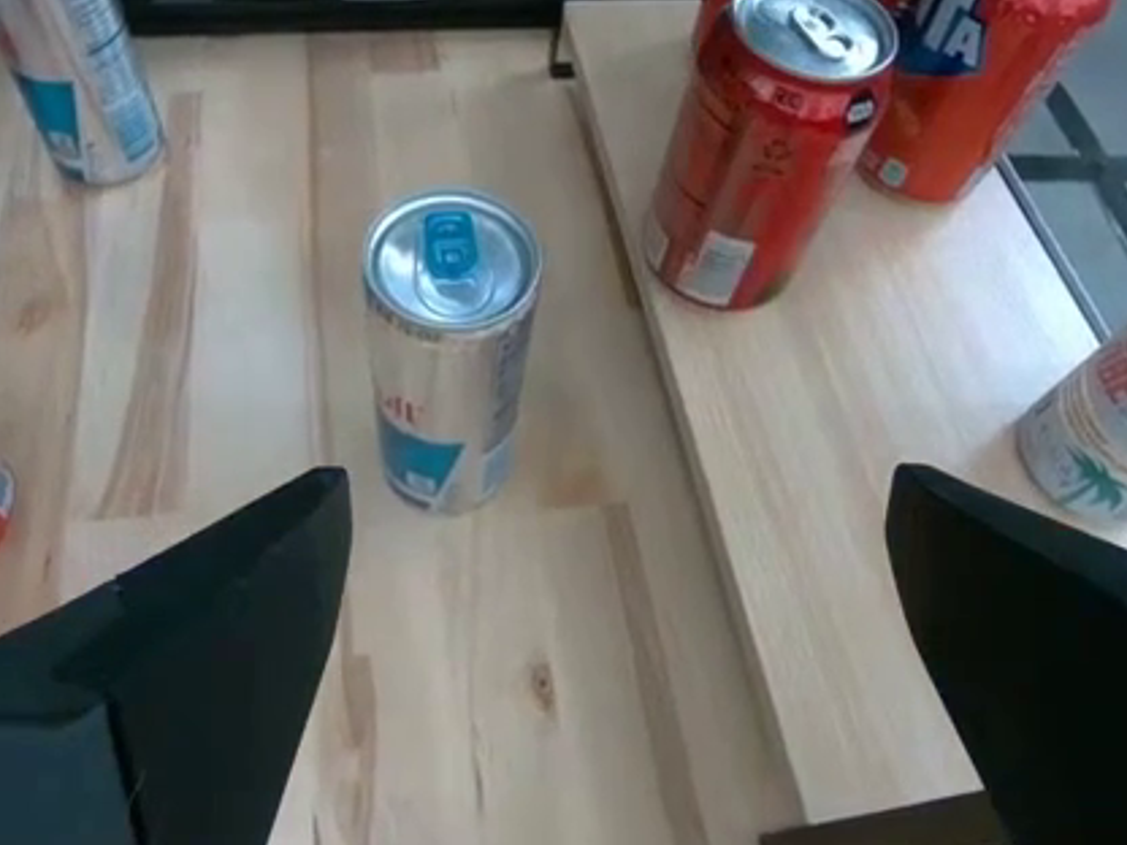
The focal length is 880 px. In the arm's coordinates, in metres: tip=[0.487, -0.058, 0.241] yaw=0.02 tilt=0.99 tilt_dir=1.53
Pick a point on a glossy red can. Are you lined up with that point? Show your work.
Glossy red can: pixel (1011, 4)
Spot straight below the gripper: (522, 819)
Error right in the image ≈ 0.165 m
Error up in the image ≈ 0.247 m
Image right, in the arm's axes = (cos(yaw), sin(yaw)) = (cos(0.02), sin(0.02)) = (1.000, 0.020)
Image up, in the arm's axes = (-sin(yaw), cos(yaw)) = (-0.020, 1.000)
Move = error right * image right + error up * image up = 0.165 * (1.000, 0.020) + 0.247 * (-0.020, 1.000) = (0.160, 0.250) m
New position = tip + move = (0.487, -0.058) + (0.160, 0.250) = (0.647, 0.192) m
Length of the move = sqrt(0.160^2 + 0.250^2) = 0.297 m
Lined up (within 0.02 m)? 0.297 >= 0.02, so no
